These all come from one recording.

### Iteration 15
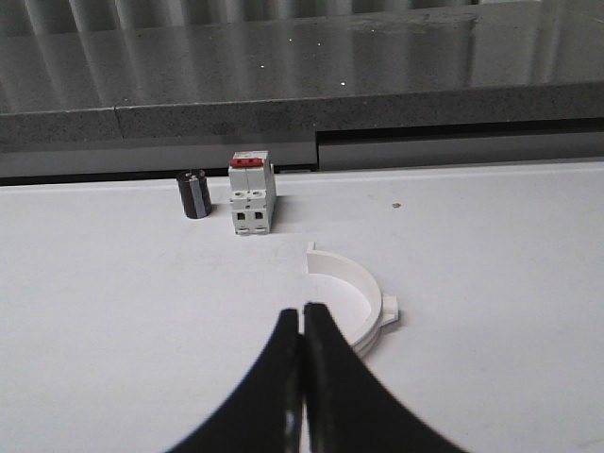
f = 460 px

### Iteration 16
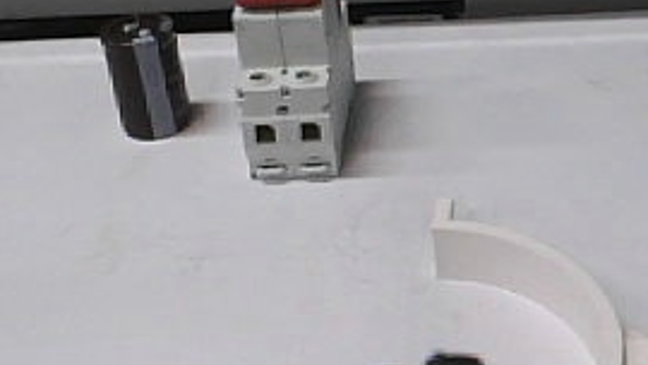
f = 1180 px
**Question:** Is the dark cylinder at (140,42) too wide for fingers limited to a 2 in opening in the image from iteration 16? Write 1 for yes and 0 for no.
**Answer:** 0

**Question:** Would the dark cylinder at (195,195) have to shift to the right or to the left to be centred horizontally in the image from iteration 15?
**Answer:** Right.

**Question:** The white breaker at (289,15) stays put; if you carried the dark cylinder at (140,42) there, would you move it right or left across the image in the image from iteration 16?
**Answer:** Right.

